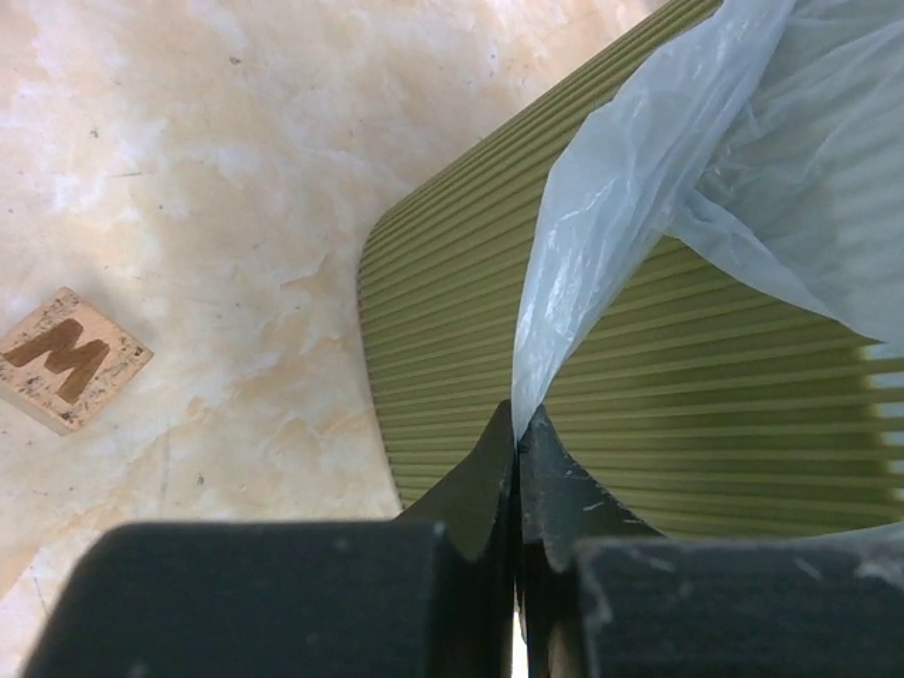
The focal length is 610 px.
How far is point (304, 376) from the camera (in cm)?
24.3
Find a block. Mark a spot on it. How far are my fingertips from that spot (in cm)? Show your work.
Where the fingertips would meet: at (521, 418), depth ≈ 14.9 cm
Block: at (68, 359), depth ≈ 16.7 cm
Ahead = object depth − fingertip depth = 16.7 − 14.9 = 1.8 cm
Right of the fingertips ≈ -12.5 cm
Down from the fingertips ≈ -1.4 cm
Distance = √(ahead² + right² + down²) = √(1.8² + (-12.5)² + (-1.4)²) = 12.7 cm
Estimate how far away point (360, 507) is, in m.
0.251
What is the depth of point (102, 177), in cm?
20.6
